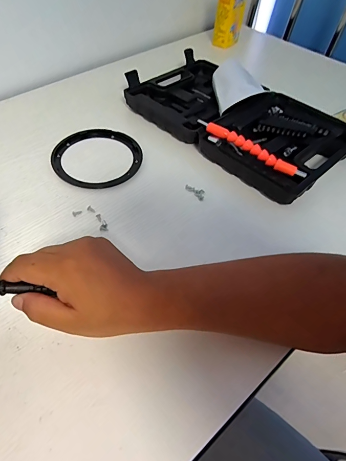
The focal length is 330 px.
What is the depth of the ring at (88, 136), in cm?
48.5
